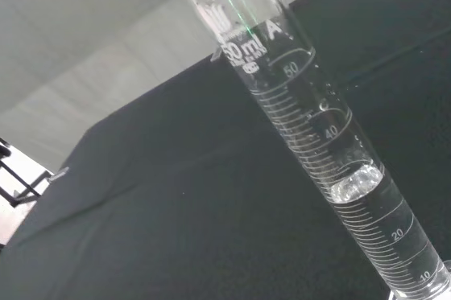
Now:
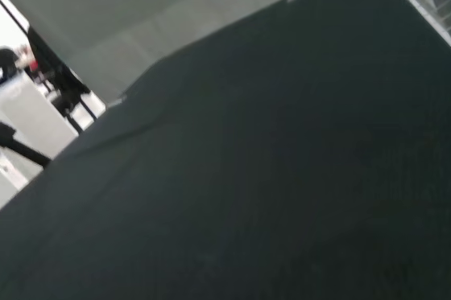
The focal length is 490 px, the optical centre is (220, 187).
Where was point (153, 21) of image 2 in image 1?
[71, 79]
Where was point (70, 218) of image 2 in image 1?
out of view
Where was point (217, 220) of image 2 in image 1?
[201, 293]
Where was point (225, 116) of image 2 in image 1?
[181, 184]
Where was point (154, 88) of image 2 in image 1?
[96, 157]
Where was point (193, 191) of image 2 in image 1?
[170, 265]
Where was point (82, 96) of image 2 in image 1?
[3, 159]
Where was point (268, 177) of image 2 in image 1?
[240, 244]
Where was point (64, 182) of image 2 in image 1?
[26, 269]
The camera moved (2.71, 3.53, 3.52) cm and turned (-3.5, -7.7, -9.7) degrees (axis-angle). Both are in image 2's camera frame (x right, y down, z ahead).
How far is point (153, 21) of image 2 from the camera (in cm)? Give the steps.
Match in image 1: (71, 79)
Lens distortion: small
With the camera's turn undone = (71, 79) rotated by (3.5, 7.7, 9.7) degrees = (161, 33)
Disparity in y = 33 − 21 = 12 px
Pixels from centre = 33 − 187 = -154 px
Depth = (focal length × move down − pixels from centre × move ahead) ÷ disparity = (490 × 3.53 − (-154) × 3.52) ÷ 12 = (1729.7 − (-542.08)) ÷ 12 = 2271.78 ÷ 12 = 189.3 cm
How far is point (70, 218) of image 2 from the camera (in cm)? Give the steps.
Match in image 1: out of view, so can't triangulate
Depth ≈ 51.0 cm
